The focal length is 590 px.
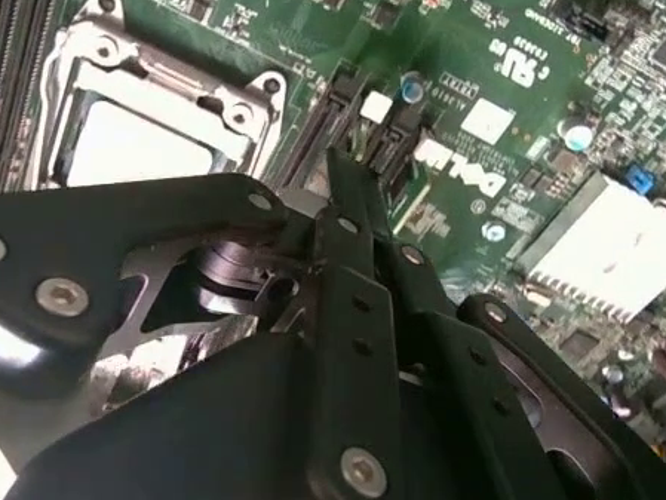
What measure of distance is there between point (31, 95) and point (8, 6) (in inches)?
1.16

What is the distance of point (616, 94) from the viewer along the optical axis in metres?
0.183

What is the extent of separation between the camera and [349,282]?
0.101 meters

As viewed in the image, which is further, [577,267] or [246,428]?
[577,267]

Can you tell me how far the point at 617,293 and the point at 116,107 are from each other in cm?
18.3

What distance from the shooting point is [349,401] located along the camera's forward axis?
76 mm

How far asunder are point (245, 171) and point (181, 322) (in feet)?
0.327

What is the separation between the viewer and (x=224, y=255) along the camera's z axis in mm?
115

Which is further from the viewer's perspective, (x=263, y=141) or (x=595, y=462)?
(x=263, y=141)

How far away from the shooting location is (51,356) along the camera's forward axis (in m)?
0.068

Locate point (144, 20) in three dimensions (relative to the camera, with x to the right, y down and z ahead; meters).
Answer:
(-0.058, -0.071, 0.174)

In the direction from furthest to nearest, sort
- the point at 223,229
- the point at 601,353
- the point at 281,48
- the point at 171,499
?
the point at 601,353, the point at 281,48, the point at 223,229, the point at 171,499

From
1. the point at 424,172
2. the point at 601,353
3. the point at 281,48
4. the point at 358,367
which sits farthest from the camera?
the point at 601,353

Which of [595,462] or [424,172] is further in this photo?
[424,172]

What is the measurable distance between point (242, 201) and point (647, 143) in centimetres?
14.2

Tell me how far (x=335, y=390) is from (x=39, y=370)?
36 millimetres

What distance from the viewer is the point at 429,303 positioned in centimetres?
11.8

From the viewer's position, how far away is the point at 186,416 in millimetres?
72

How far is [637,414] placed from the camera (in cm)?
24.7

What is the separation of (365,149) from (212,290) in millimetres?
95

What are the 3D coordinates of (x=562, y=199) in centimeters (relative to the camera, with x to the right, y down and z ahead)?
(7.9, -1.7, 20.5)

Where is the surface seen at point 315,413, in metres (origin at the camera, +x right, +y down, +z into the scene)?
(-0.002, 0.020, 0.072)

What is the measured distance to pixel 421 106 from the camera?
0.599 ft
